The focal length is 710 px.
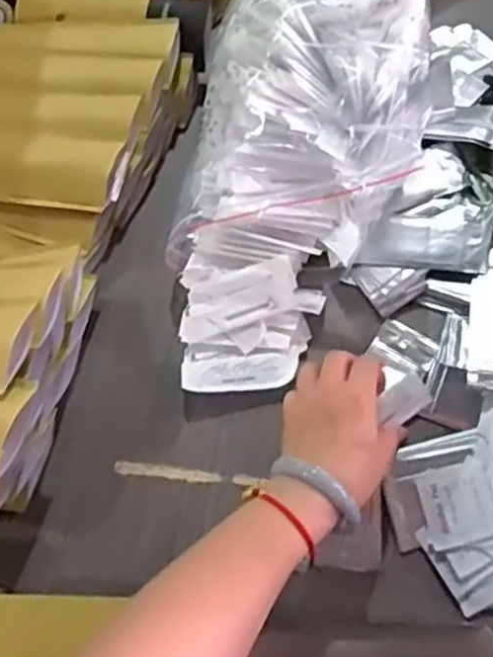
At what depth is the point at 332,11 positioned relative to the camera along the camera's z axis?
60.1cm

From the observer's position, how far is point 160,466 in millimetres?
588

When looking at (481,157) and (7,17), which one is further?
(7,17)

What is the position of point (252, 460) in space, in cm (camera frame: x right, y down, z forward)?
(0.7, 10.1, 57.3)

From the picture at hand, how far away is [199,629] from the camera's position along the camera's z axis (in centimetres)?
40.7

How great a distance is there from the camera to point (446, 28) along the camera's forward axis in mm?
705

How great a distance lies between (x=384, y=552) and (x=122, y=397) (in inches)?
9.60

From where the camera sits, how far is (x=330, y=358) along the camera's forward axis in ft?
1.778

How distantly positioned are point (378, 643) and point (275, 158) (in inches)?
14.85

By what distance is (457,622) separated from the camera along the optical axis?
1.658 feet

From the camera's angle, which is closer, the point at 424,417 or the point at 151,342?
the point at 424,417

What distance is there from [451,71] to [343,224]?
213 mm

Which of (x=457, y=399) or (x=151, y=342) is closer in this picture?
(x=457, y=399)

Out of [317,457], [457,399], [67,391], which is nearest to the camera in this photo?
[317,457]

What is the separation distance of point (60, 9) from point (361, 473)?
1.867 feet

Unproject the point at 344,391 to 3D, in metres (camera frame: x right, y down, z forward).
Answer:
(0.071, 0.044, 0.510)

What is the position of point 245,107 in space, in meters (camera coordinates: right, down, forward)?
(-0.001, -0.188, 0.583)

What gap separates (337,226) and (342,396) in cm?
16.7

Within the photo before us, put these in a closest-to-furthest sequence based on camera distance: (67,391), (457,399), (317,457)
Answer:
(317,457) → (457,399) → (67,391)

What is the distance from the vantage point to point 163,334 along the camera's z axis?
63.0cm

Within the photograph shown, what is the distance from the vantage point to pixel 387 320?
1.964 feet

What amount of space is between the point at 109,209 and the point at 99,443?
0.207 metres

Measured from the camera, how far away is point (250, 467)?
1.876 ft
